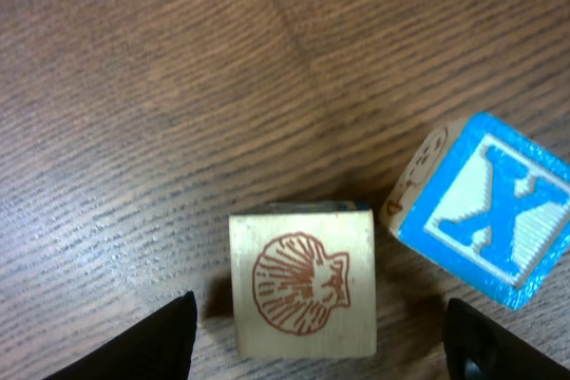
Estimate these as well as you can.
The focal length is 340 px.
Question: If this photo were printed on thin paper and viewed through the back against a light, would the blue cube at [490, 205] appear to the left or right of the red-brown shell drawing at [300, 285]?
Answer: left

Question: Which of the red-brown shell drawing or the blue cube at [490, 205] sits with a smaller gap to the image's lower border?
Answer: the red-brown shell drawing

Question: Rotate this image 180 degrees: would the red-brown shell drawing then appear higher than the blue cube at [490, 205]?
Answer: yes

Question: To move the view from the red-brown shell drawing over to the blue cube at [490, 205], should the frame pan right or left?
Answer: right

